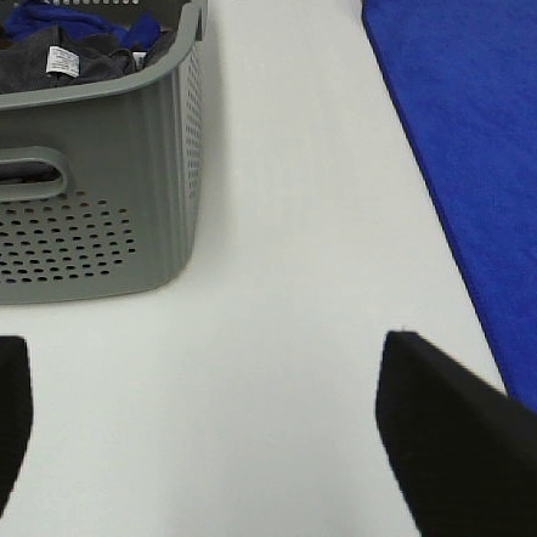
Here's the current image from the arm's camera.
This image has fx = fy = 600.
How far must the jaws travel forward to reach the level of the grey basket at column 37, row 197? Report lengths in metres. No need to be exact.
0.21 metres.
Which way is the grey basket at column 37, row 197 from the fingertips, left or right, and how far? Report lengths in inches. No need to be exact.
3 inches to the left.
